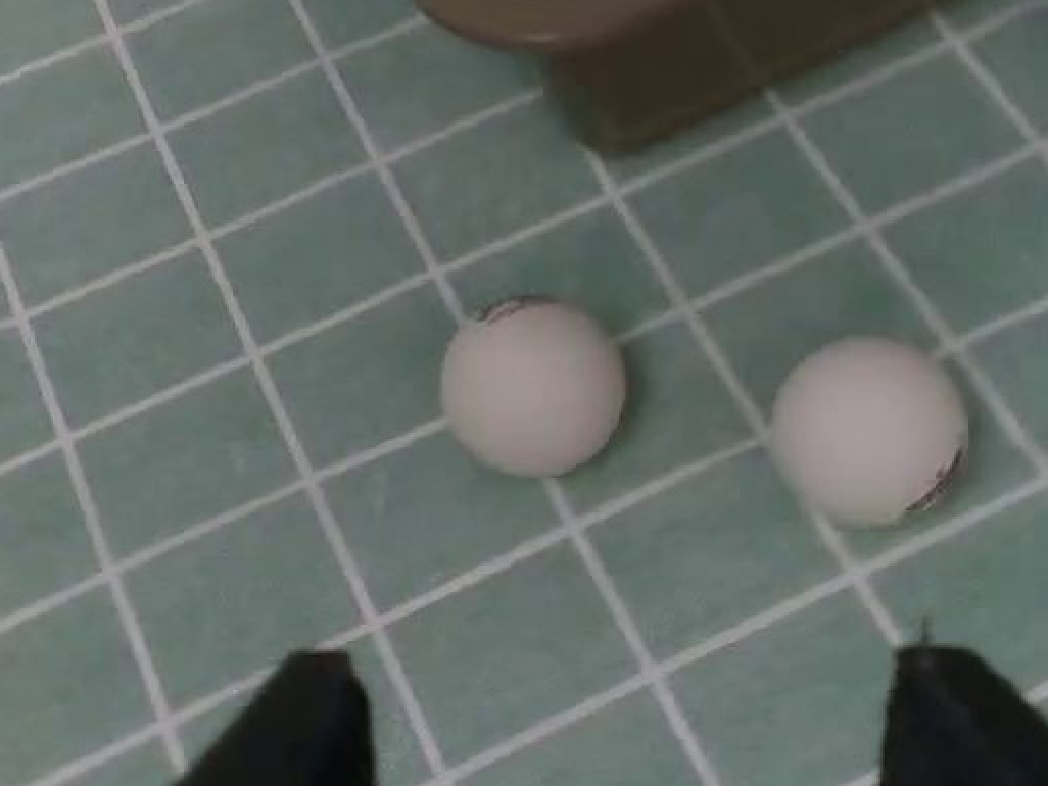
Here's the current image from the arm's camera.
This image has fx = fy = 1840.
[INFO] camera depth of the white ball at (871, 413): 38.8cm
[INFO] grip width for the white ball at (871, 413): 4.1cm
